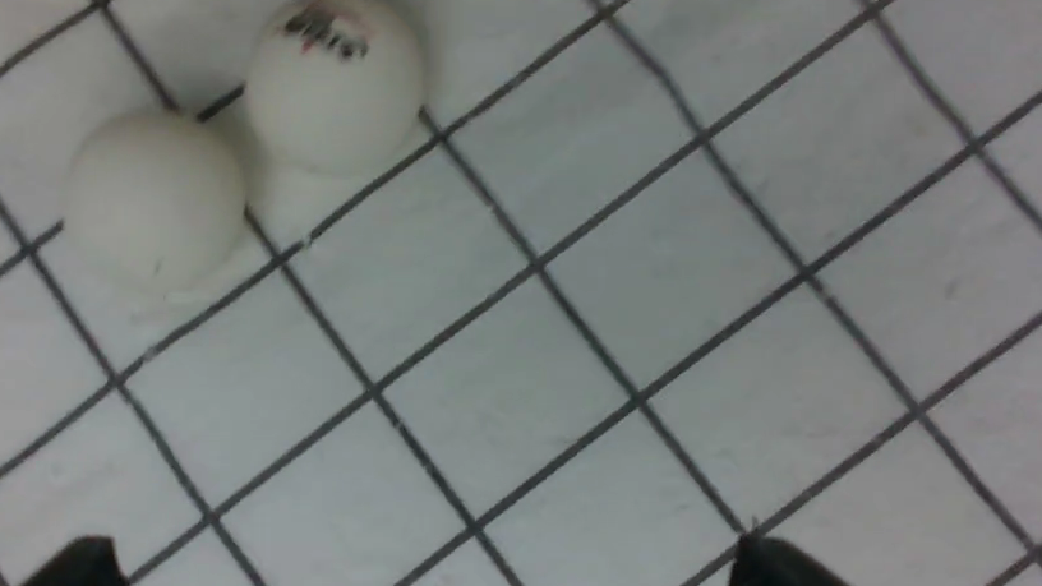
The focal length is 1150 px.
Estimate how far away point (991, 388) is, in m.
0.249
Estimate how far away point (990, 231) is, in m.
0.253
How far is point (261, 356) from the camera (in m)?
0.263
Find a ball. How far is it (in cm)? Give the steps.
Pixel: (333, 79)
Endpoints: (254, 57), (419, 105)
Size in pixels = sqrt((419 - 254)^2 + (105 - 57)^2) = 172 px
Real size ≈ 3.8 cm
Depth = focal length * real size / size in pixels = 1150 * 3.8 / 172 = 25.4 cm
